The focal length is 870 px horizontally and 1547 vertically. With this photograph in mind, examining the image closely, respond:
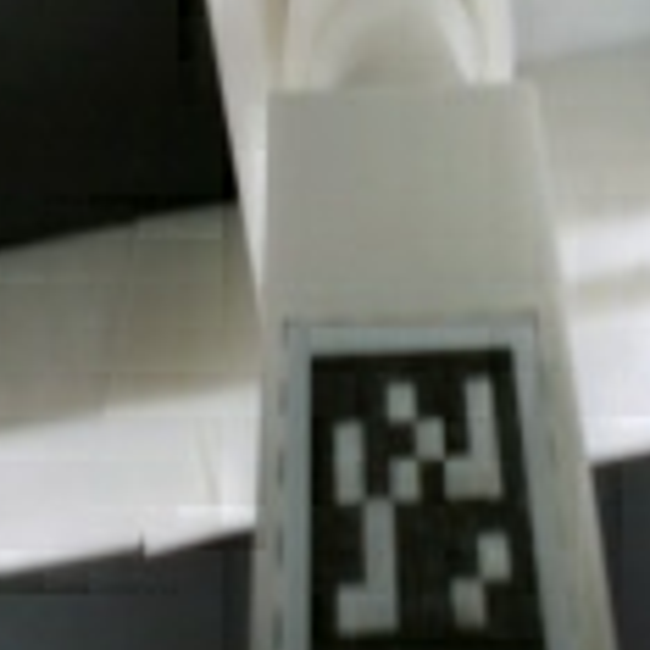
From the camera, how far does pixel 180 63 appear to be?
0.529ft

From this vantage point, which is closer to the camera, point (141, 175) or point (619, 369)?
point (619, 369)

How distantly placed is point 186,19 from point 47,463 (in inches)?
2.01

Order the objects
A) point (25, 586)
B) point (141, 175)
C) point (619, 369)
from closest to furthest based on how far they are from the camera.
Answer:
1. point (619, 369)
2. point (141, 175)
3. point (25, 586)

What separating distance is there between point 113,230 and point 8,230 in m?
0.021

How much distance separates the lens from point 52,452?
0.159m

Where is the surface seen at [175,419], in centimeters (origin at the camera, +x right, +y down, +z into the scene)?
(-2.6, 0.9, 15.5)

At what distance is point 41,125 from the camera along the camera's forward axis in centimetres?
16.8

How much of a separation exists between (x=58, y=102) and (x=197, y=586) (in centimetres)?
8.4

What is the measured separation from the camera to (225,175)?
0.170m

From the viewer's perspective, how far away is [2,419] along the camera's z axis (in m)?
0.160

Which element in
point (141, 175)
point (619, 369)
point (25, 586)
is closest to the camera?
point (619, 369)

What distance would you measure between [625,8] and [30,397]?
0.112 metres

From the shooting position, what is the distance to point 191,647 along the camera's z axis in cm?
23.2

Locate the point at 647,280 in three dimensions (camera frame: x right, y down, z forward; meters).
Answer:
(0.053, -0.004, 0.141)

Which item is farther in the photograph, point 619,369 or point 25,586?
point 25,586

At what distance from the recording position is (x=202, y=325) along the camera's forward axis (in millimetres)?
159

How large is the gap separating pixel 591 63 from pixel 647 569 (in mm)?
88

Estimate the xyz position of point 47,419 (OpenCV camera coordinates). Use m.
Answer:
(-0.049, 0.009, 0.157)

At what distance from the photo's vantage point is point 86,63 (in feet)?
0.533

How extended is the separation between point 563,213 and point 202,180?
69 mm

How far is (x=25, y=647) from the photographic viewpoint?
0.769ft
